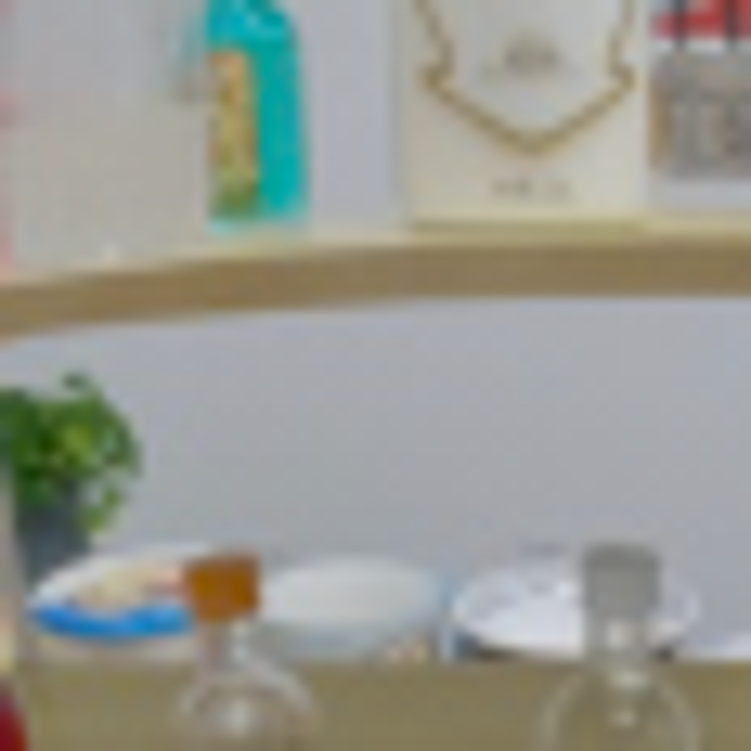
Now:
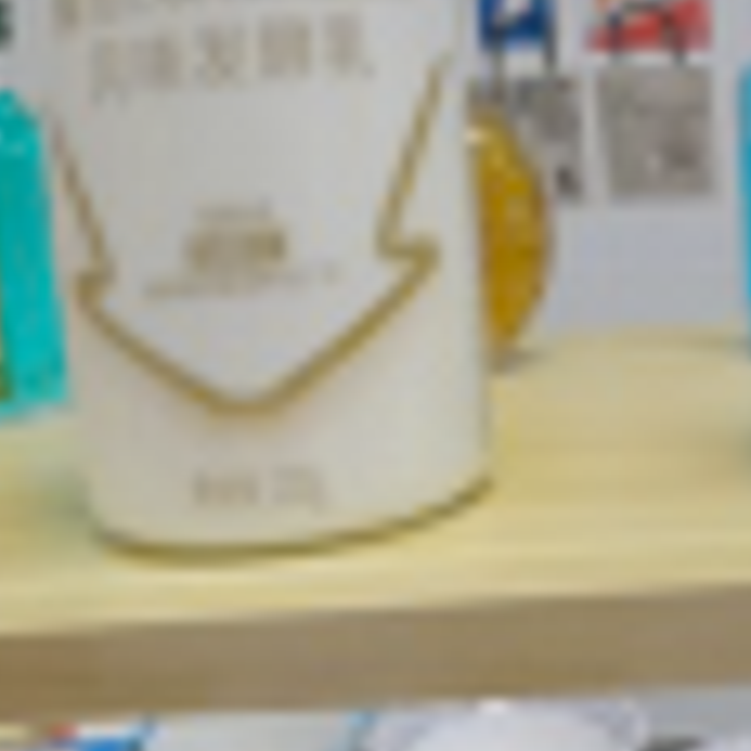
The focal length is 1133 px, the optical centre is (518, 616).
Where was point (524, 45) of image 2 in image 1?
hidden
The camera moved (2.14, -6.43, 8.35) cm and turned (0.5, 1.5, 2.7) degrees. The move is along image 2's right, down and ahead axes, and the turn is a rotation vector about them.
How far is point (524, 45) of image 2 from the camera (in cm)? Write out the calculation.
Same point in image 1: hidden, so can't triangulate
Depth ≈ 170.2 cm
